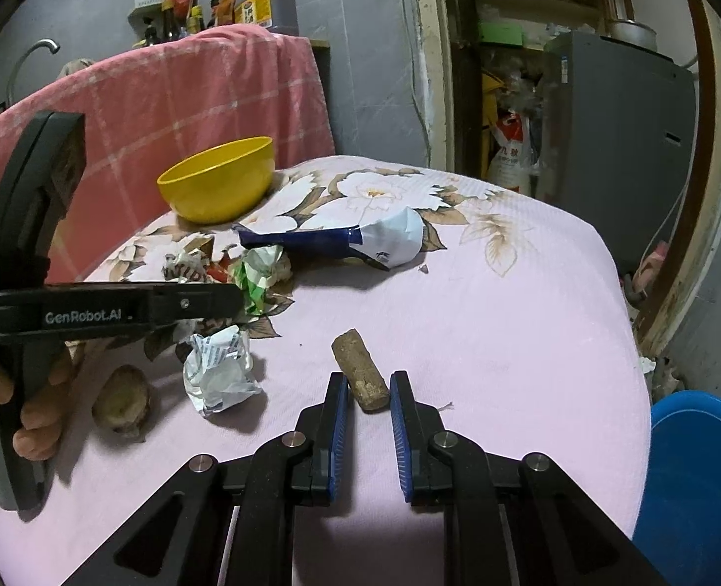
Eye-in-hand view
the depth at the point at (603, 265), in centimeters? A rough figure will do. Number only. 16
the depth at the point at (300, 522), in centimeters? A rough figure will do. Number only. 8
the depth at the point at (224, 321), in centimeters? A rough figure will do. Number only. 16
the depth at the cork located at (362, 374), in centimeters? A rough figure will do. Number only. 12
the depth at the point at (222, 243), in centimeters? A rough figure will do. Number only. 26
